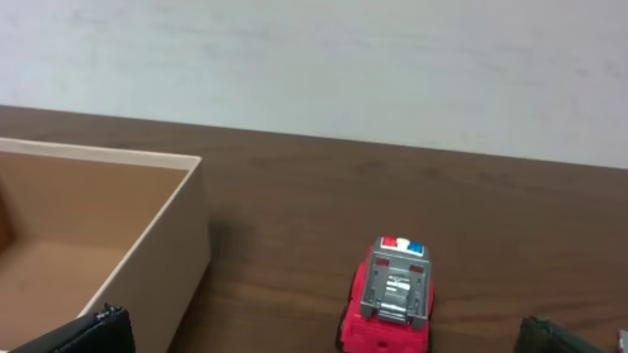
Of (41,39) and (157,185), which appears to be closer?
(157,185)

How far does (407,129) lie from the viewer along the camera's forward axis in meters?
0.601

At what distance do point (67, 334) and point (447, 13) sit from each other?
55.0 cm

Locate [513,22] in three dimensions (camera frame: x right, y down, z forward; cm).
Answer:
(25.1, -19.4, 51.9)

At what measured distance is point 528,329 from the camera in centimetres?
8.9

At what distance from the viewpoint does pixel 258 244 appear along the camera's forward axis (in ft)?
1.267

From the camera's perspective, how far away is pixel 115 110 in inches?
25.43

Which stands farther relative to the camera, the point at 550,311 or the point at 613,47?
the point at 613,47

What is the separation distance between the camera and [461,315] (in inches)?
12.64

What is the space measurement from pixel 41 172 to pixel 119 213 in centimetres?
6.8

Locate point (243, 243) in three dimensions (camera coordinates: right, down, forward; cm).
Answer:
(-6.6, 6.4, 38.7)

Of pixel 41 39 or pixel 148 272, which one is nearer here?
pixel 148 272

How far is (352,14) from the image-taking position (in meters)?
0.539

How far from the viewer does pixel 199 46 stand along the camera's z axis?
58.3 centimetres

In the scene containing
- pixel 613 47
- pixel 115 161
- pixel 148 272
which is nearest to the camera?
pixel 148 272

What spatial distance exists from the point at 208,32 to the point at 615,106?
56.4cm

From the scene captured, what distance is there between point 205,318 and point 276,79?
14.85 inches

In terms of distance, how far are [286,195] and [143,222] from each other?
0.167 m

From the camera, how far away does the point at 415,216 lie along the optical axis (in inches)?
17.48

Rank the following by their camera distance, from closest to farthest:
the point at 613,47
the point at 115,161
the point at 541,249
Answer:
the point at 115,161 → the point at 541,249 → the point at 613,47

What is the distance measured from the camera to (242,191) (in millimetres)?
469

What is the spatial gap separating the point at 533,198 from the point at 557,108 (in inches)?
5.95

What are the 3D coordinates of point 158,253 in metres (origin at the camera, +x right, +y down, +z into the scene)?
(-0.093, 0.047, 0.247)
